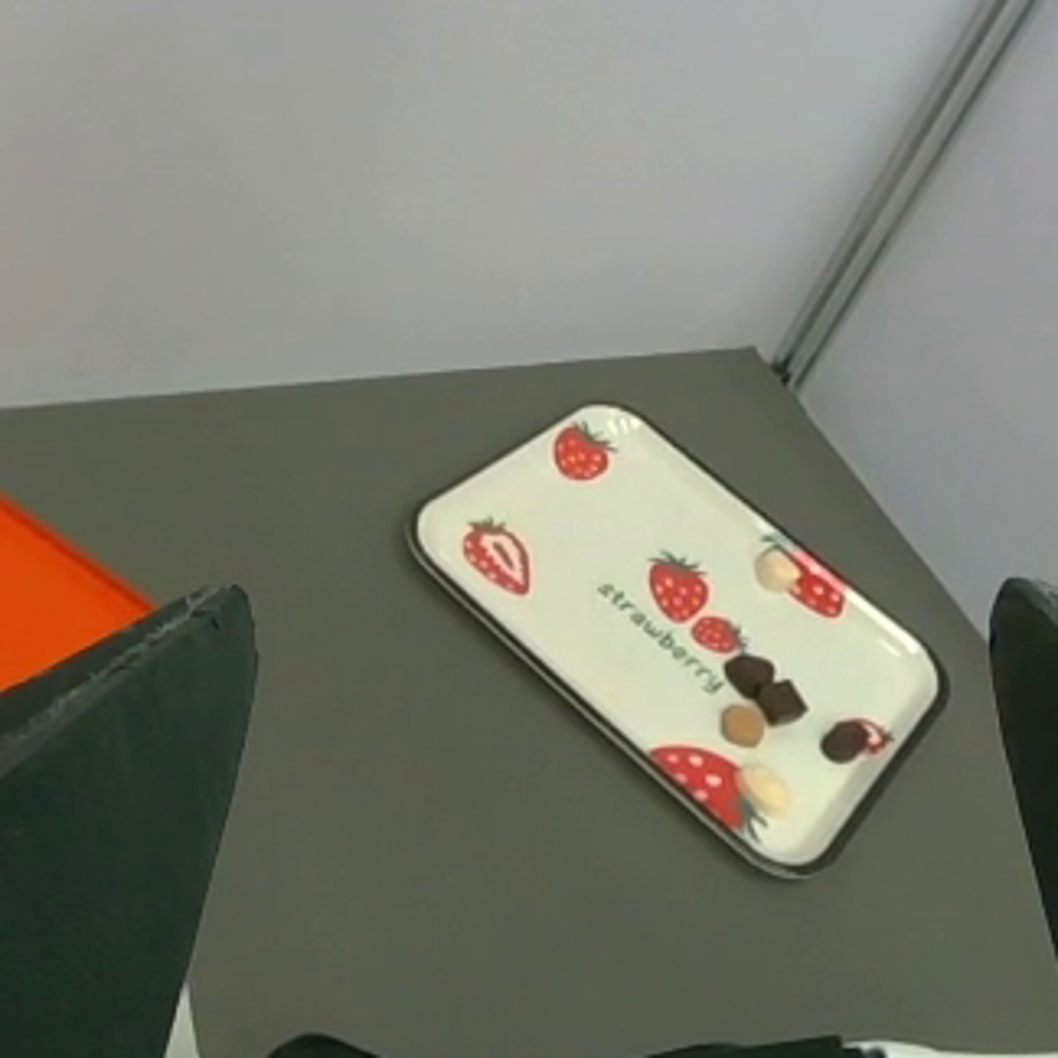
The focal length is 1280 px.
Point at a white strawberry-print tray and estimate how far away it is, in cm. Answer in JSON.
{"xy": [729, 661], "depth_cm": 88.4}
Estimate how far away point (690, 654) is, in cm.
87.7
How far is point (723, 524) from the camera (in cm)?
98.4
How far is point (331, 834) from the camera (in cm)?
68.8
